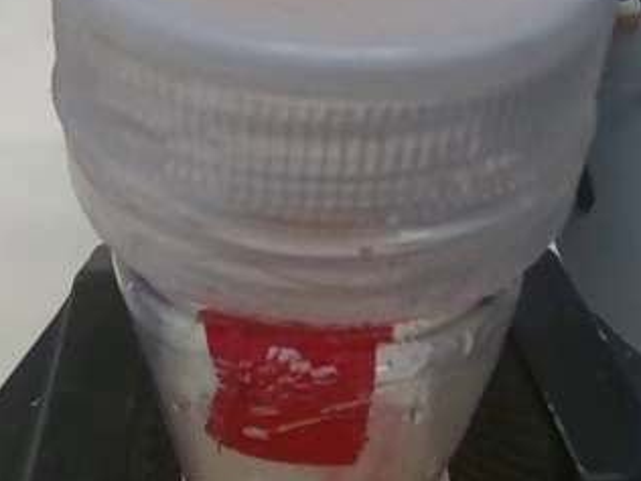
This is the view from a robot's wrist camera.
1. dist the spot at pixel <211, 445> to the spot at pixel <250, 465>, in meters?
0.003 m
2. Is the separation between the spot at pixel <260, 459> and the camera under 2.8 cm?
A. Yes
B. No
B
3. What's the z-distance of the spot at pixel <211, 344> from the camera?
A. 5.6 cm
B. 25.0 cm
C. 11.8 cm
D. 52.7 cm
A
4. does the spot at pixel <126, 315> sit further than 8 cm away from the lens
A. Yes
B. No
B
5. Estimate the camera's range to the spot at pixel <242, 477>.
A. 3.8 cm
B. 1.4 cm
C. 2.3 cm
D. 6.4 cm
D
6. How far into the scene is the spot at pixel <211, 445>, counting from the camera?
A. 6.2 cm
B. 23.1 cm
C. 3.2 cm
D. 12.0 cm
A
